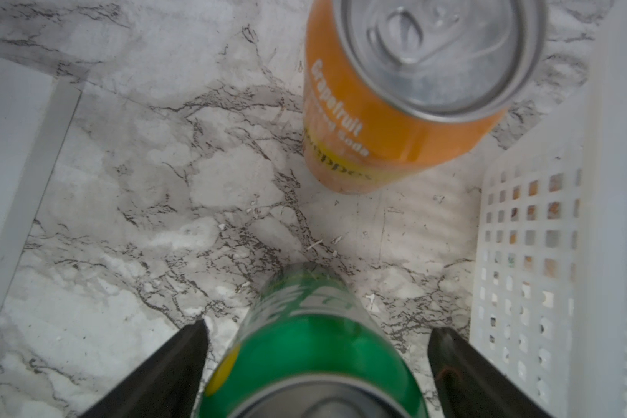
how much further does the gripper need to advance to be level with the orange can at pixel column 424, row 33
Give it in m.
0.009 m
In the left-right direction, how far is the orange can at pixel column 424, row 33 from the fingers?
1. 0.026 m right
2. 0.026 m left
1.
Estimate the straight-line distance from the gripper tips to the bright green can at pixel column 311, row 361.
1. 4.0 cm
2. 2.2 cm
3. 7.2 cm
1.
